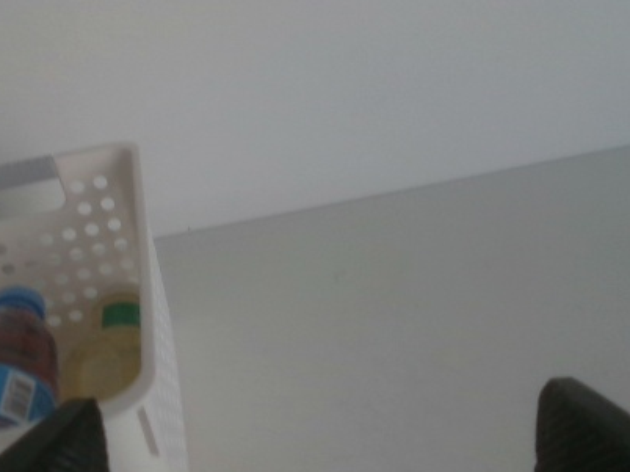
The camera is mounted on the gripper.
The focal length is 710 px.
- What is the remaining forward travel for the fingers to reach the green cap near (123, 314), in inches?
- 12.3 inches.
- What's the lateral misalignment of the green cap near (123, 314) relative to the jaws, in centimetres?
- Left: 12.1 centimetres.
